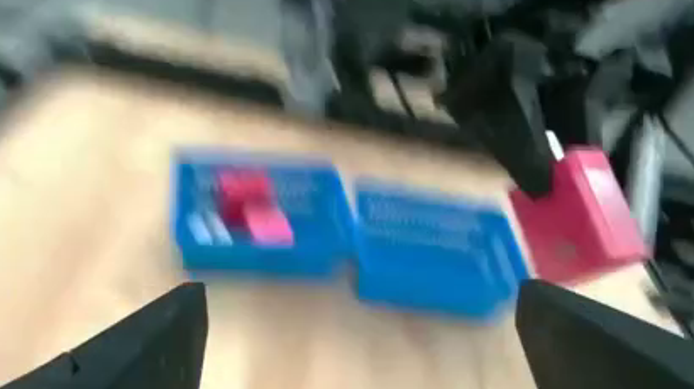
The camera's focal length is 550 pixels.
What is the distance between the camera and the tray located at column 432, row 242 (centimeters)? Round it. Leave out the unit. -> 56
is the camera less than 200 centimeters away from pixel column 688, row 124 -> No.
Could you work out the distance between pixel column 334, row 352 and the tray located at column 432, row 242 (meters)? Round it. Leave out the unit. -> 0.18
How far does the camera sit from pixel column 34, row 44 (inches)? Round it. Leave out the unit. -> 26
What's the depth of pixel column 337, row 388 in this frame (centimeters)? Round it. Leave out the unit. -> 41
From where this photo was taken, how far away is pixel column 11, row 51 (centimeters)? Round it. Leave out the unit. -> 60
